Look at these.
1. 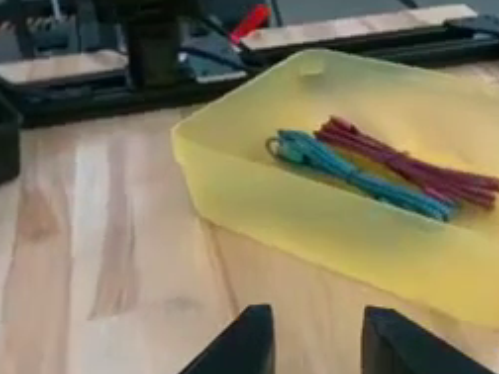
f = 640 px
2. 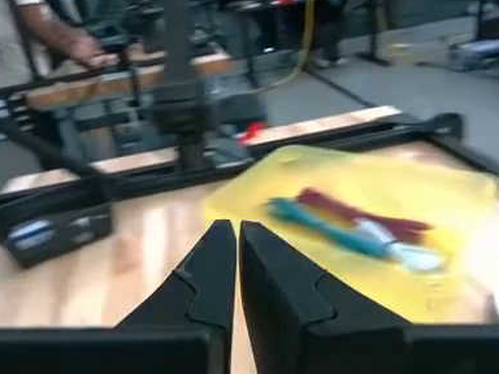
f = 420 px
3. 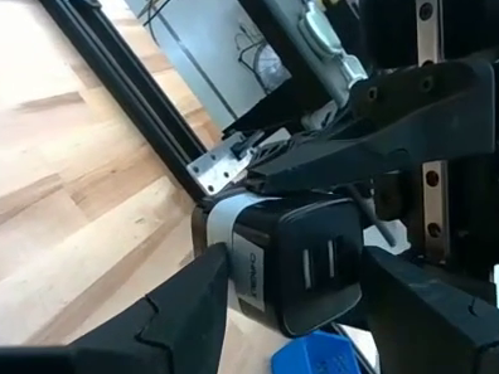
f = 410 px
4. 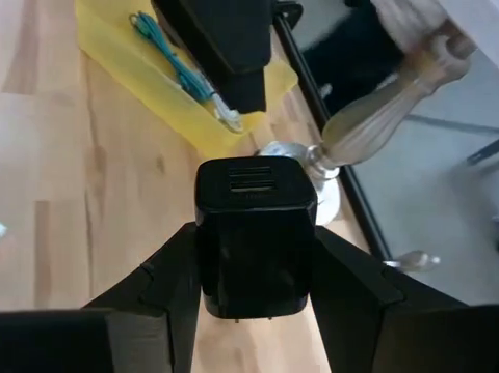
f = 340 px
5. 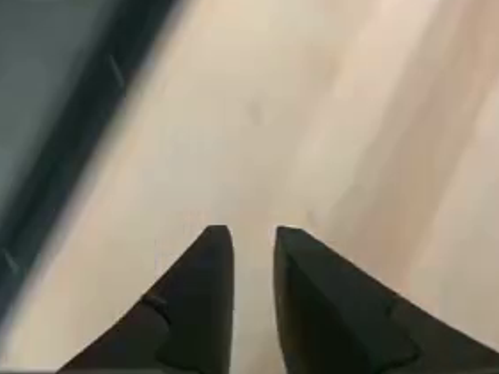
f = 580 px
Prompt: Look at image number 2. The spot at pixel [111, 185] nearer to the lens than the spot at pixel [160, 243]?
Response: no

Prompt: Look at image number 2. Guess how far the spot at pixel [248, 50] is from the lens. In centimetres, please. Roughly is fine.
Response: 434

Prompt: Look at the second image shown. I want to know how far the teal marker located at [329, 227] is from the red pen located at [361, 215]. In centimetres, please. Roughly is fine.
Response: 4

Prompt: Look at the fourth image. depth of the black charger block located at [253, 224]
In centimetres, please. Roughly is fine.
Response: 9

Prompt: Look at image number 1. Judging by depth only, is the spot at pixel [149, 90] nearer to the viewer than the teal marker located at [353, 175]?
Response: no

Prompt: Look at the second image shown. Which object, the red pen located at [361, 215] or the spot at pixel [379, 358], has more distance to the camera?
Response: red pen located at [361, 215]

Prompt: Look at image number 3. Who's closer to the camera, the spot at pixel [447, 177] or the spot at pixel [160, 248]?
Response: spot at pixel [447, 177]

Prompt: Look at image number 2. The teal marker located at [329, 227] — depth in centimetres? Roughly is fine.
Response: 50

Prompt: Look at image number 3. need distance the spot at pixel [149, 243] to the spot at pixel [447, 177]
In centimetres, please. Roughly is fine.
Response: 33

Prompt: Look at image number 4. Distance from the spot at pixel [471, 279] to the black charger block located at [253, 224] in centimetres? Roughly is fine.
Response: 247

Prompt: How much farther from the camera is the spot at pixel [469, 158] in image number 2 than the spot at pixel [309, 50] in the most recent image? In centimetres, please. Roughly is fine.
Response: 43

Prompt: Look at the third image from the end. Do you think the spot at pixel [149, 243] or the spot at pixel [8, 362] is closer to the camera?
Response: spot at pixel [8, 362]

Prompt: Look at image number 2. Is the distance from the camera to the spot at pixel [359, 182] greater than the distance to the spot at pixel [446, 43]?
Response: no

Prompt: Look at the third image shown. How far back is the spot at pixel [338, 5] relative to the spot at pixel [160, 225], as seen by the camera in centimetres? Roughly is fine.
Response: 57

